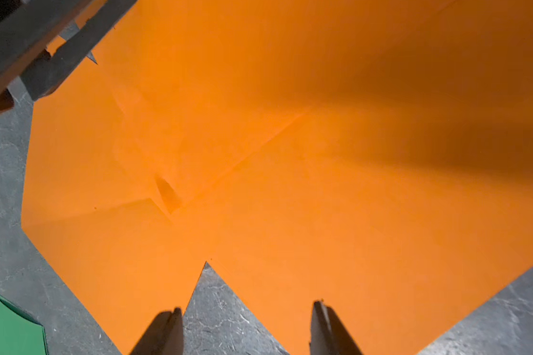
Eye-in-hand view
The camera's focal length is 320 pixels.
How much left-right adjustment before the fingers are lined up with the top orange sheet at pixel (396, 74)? 0.058 m right or so.
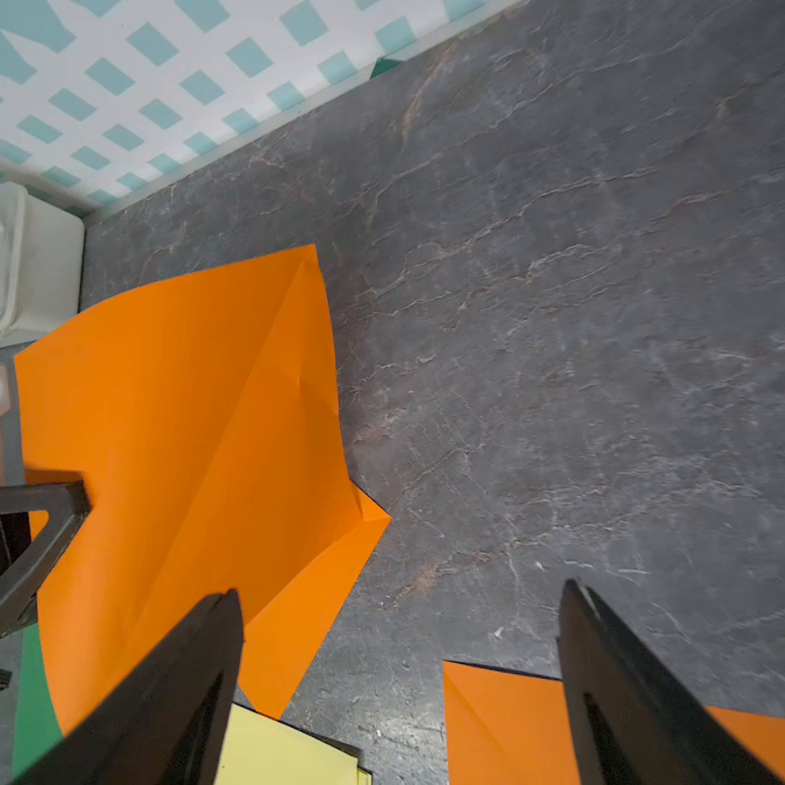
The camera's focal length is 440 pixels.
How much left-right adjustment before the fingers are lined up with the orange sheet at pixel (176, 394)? 0.101 m left or so.
